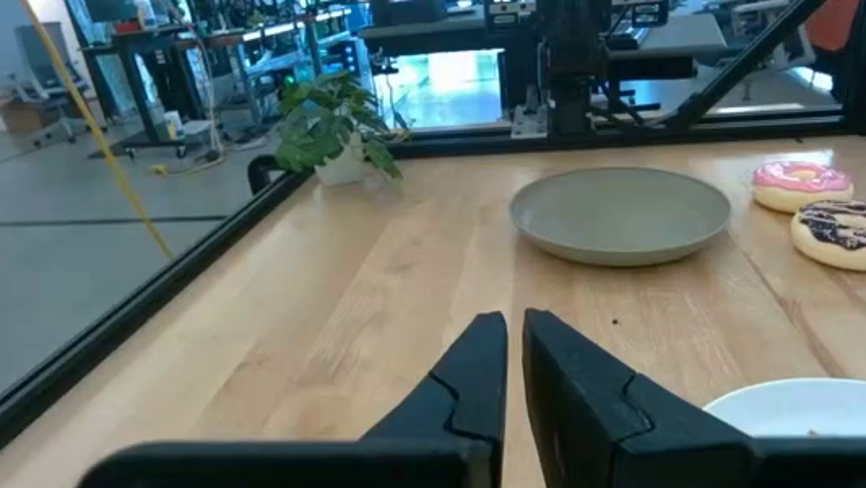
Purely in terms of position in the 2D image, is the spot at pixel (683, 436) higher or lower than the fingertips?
Lower.
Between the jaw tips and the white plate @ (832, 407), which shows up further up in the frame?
The jaw tips.
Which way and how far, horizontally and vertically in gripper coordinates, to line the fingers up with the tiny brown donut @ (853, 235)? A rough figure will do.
28cm to the right and 8cm down.
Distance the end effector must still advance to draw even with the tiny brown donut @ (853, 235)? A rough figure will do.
27cm.
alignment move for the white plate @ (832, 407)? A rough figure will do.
17cm to the right and 11cm down.
